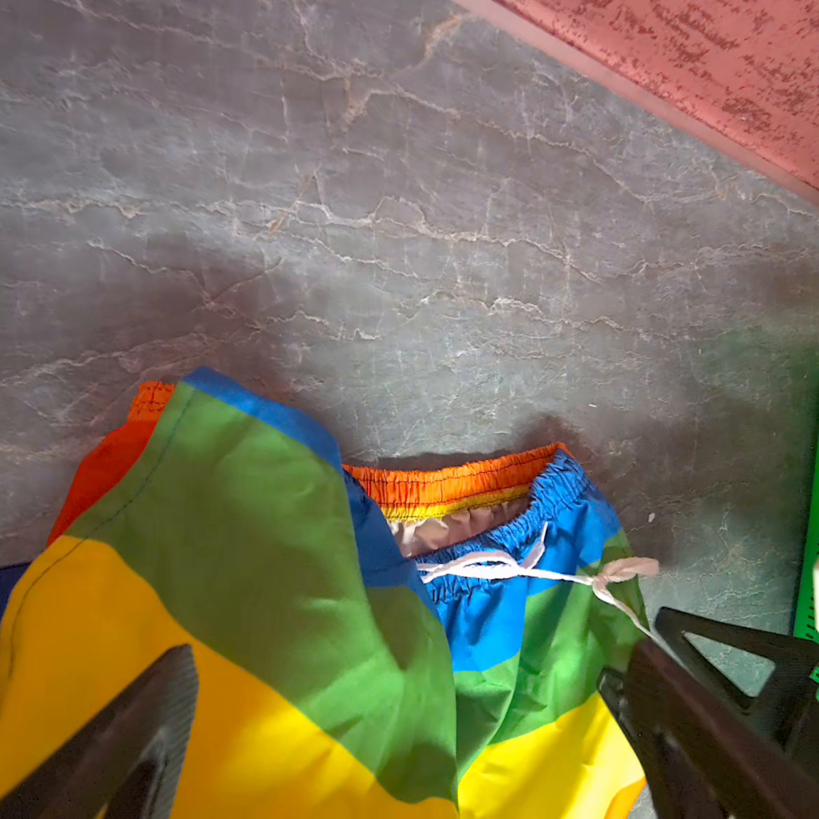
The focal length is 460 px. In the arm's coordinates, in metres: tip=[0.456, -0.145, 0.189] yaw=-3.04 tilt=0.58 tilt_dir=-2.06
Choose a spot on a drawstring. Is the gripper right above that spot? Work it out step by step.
Drawstring: pixel (491, 564)
Where the gripper would land: (337, 564)
Offset right in the picture ≈ 0.103 m
Offset up in the picture ≈ -0.033 m
Picture right, in the arm's axes = (cos(yaw), sin(yaw)) = (cos(-3.04), sin(-3.04)) = (-0.995, -0.101)
Picture up, in the arm's axes = (-sin(yaw), cos(yaw)) = (0.101, -0.995)
Move = offset right × picture right + offset up × picture up = 0.103 × (-0.995, -0.101) + (-0.033) × (0.101, -0.995) = (-0.106, 0.022) m
Target = tip + move = (0.456, -0.145) + (-0.106, 0.022) = (0.350, -0.123) m
Distance to move = √((-0.106)² + 0.022²) = 0.108 m
Lined up (within 0.02 m)? 0.108 ≥ 0.02, so no
